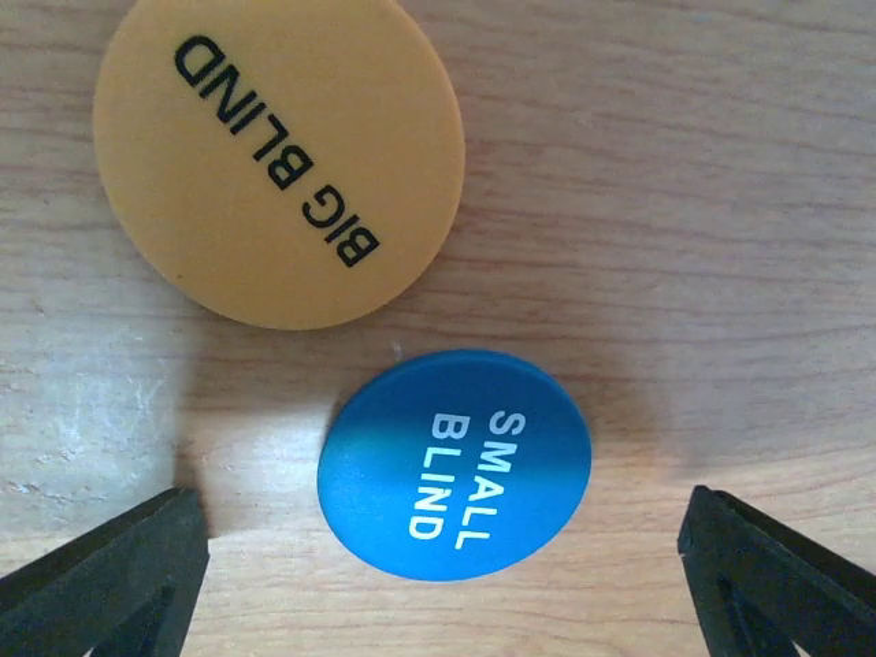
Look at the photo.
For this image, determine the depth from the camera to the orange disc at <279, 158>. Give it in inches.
Around 2.8 inches.

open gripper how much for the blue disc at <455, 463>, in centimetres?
Around 4.9 centimetres.

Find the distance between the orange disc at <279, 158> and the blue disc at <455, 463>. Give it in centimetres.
Around 5.7 centimetres.

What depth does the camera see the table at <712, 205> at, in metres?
Around 0.085 metres.

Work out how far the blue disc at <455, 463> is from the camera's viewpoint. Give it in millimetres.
Around 94 millimetres.

